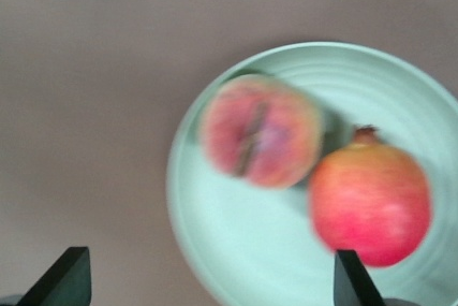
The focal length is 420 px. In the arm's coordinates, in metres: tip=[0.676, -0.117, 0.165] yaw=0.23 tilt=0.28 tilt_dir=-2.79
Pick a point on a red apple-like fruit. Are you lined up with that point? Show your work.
Red apple-like fruit: at (260, 126)
Where the gripper would land: (264, 185)
Gap right in the picture ~ -0.003 m
Gap up in the picture ~ 0.036 m
Picture right, in the arm's axes = (cos(yaw), sin(yaw)) = (cos(0.23), sin(0.23)) = (0.974, 0.228)
Picture up, in the arm's axes = (-sin(yaw), cos(yaw)) = (-0.228, 0.974)
Move = gap right * picture right + gap up * picture up = -0.003 * (0.974, 0.228) + 0.036 * (-0.228, 0.974) = (-0.011, 0.034) m
New position = tip + move = (0.676, -0.117) + (-0.011, 0.034) = (0.665, -0.083) m
Distance to move = sqrt((-0.011)**2 + 0.034**2) = 0.036 m
Lined up (within 0.02 m)? 0.036 >= 0.02, so no
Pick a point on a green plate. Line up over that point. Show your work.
Green plate: at (251, 247)
Where the gripper would land: (264, 185)
Gap right in the picture ~ -0.026 m
Gap up in the picture ~ -0.076 m
Picture right, in the arm's axes = (cos(yaw), sin(yaw)) = (cos(0.23), sin(0.23)) = (0.974, 0.228)
Picture up, in the arm's axes = (-sin(yaw), cos(yaw)) = (-0.228, 0.974)
Move = gap right * picture right + gap up * picture up = -0.026 * (0.974, 0.228) + (-0.076) * (-0.228, 0.974) = (-0.008, -0.080) m
New position = tip + move = (0.676, -0.117) + (-0.008, -0.080) = (0.668, -0.197) m
Distance to move = sqrt((-0.008)**2 + (-0.080)**2) = 0.080 m
Lined up before moving (within 0.02 m)? 0.080 >= 0.02, so no
